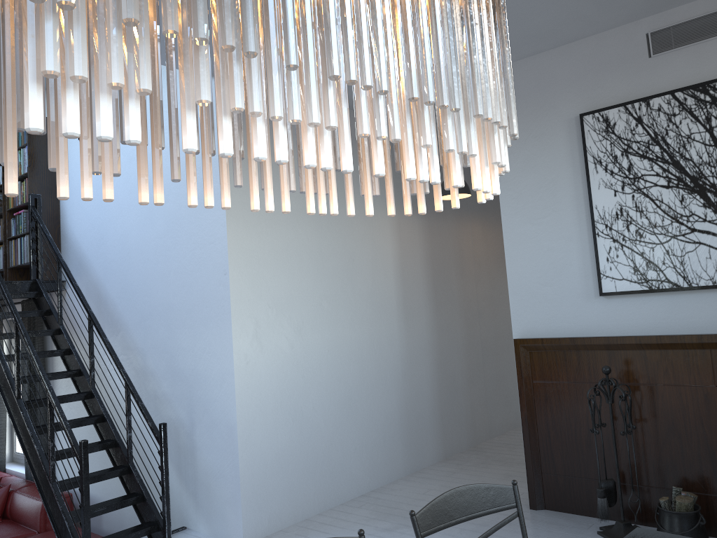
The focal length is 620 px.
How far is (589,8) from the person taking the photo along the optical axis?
3921mm

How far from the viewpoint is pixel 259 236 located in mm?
4609

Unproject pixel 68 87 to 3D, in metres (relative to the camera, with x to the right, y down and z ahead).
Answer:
(-0.20, -0.11, 0.44)

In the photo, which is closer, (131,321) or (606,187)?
(606,187)

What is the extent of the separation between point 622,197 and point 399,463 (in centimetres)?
299

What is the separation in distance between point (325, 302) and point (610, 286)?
2.16 meters

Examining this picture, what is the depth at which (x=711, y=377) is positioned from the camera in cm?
379

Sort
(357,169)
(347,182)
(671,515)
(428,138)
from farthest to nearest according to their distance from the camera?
(357,169) > (671,515) > (347,182) > (428,138)

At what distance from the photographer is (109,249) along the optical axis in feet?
17.9

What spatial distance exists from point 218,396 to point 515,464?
9.52ft

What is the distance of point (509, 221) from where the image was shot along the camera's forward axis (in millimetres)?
4726

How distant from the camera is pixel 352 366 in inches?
205

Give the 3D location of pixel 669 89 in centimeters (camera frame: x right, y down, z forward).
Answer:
(201, -100, 401)

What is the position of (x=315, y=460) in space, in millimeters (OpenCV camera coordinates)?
(-331, 1661, 4763)

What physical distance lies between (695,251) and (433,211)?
2914mm

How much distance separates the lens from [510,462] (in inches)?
227

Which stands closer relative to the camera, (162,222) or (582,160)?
(582,160)

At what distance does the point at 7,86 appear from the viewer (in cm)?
62

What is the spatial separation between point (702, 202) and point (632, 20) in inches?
51.5

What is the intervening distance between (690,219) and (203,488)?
378cm

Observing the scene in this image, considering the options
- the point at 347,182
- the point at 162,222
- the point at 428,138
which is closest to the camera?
the point at 428,138

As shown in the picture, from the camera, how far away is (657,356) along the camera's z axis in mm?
3986

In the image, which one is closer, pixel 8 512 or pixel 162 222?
pixel 162 222
